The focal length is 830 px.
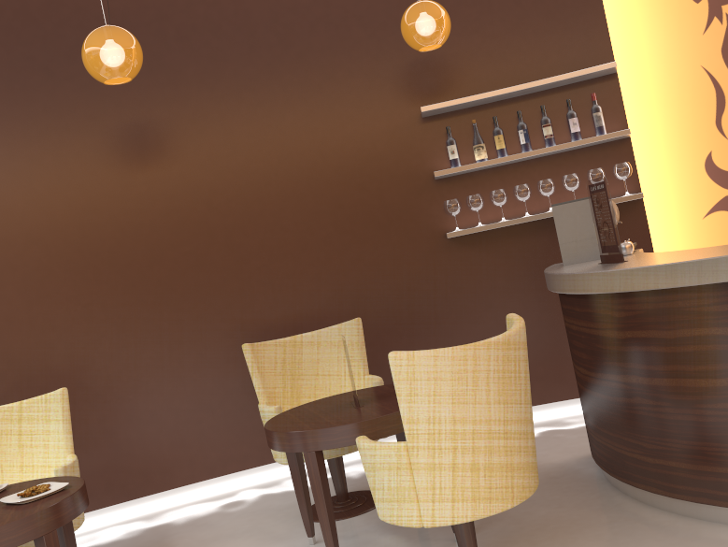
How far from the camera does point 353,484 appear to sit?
5.16 metres

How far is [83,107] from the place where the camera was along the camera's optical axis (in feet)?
18.3

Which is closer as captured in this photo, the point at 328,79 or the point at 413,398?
the point at 413,398

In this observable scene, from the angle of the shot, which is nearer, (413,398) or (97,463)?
(413,398)

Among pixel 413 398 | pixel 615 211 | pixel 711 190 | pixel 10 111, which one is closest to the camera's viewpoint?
pixel 413 398

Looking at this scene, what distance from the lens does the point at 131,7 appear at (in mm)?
5646

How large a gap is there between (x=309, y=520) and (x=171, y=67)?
3209 millimetres

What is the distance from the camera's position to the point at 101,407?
554cm

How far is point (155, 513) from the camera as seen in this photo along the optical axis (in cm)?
549

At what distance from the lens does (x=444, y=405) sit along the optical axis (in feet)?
9.73

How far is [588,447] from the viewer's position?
4873 mm

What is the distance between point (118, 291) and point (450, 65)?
275cm

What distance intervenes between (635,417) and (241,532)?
2294 millimetres

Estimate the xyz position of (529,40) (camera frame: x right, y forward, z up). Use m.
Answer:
(1.14, 5.66, 1.61)

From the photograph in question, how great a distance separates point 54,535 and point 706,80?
5.20 m

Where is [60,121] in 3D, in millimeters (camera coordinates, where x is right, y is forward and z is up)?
(-2008, 5525, 1009)

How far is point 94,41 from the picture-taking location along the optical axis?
4110 millimetres

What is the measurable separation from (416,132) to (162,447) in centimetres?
276

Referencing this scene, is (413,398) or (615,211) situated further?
(615,211)

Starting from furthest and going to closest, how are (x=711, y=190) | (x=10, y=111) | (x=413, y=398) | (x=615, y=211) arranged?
(x=711, y=190) > (x=10, y=111) > (x=615, y=211) > (x=413, y=398)

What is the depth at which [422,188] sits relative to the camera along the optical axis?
19.1ft

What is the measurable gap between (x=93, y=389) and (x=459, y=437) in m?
3.31

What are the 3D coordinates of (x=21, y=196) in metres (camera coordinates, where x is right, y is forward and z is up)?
(-2.23, 5.45, 0.50)
